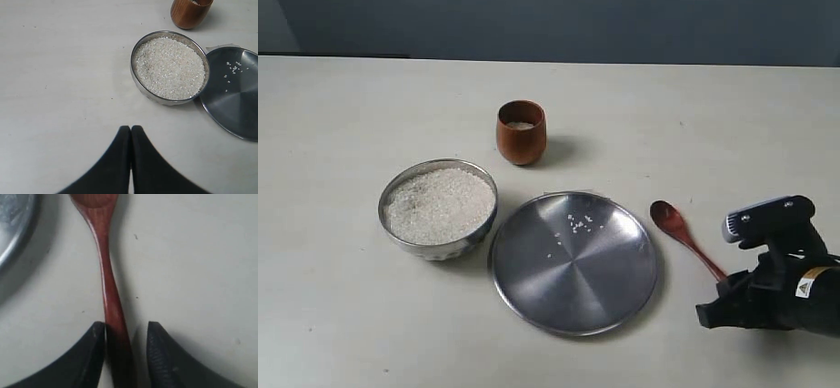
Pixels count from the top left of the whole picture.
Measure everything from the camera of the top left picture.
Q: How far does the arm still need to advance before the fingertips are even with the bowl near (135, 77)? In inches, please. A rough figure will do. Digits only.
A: 8
